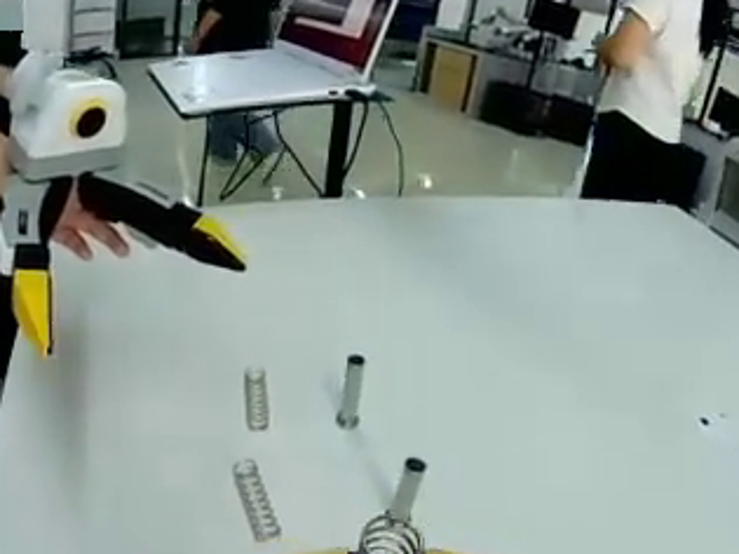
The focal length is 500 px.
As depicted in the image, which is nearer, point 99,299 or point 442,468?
point 442,468

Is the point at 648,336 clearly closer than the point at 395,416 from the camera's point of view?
No

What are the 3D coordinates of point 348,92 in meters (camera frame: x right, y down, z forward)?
(-0.028, -0.253, 0.650)

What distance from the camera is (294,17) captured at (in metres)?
0.837

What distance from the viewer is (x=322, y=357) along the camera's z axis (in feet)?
1.384

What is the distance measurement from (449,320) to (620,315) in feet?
0.852

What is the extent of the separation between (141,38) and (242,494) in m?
5.842

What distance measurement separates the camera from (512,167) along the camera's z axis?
12.044ft

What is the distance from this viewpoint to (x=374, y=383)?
0.402 m

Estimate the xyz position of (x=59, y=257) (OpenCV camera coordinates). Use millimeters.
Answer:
(-367, -37, 512)

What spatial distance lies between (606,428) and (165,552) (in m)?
0.368

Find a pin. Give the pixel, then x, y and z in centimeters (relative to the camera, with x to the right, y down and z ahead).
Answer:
[407,487], at (2.2, 11.9, 26.5)

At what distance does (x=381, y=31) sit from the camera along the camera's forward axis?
2.020 ft

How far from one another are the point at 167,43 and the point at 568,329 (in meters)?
5.678

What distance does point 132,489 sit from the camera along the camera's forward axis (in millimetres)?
271

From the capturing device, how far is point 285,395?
0.373 meters

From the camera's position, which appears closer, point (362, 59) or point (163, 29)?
point (362, 59)

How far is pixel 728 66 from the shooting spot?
4.012 meters
